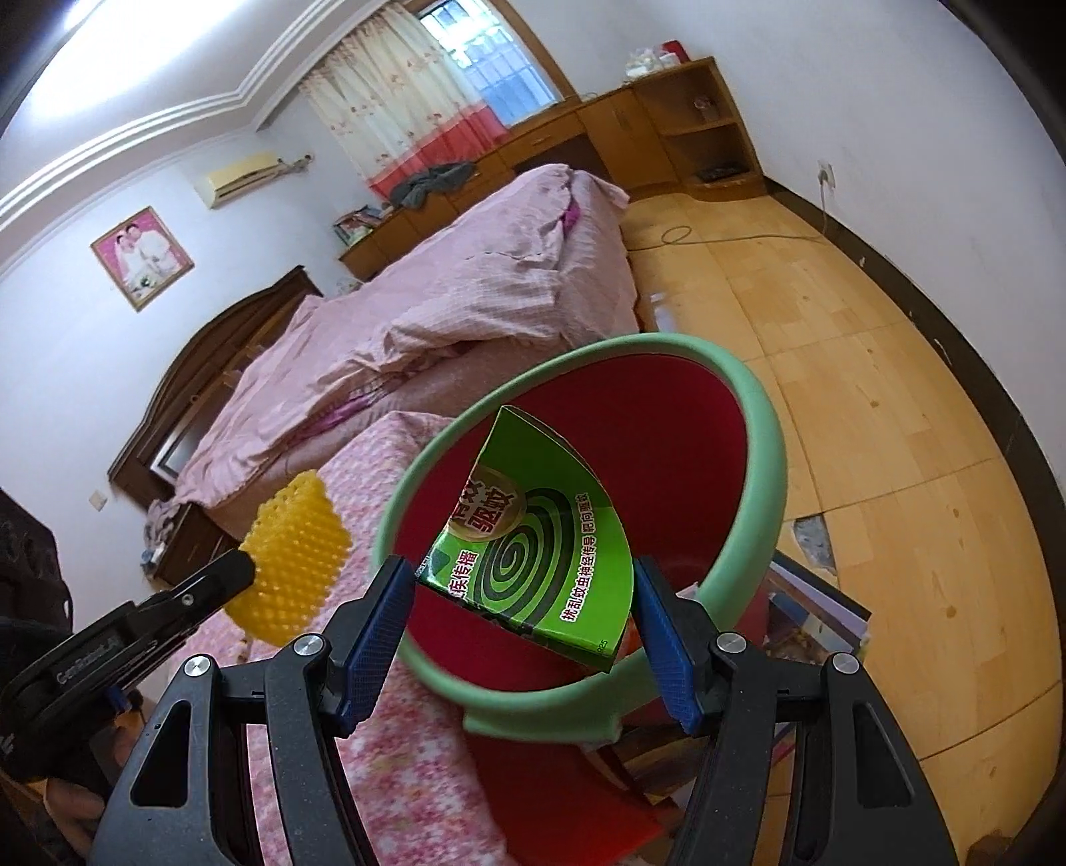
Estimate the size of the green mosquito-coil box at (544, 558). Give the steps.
Actual size ~ 5.3 cm
Edge pixels: (508, 630), (591, 468)
Size in pixels = sqrt((591 - 508)**2 + (630 - 468)**2) = 182 px
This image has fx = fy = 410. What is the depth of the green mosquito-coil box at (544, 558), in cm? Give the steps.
Distance from the camera = focal length * actual size / size in pixels = 410 * 5.3 / 182 = 11.9 cm
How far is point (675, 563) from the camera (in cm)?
37.6
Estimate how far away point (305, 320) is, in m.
2.369
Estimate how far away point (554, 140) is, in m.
2.192
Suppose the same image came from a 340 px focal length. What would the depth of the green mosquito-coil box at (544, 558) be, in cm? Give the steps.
Distance from the camera = focal length * actual size / size in pixels = 340 * 5.3 / 182 = 9.9 cm
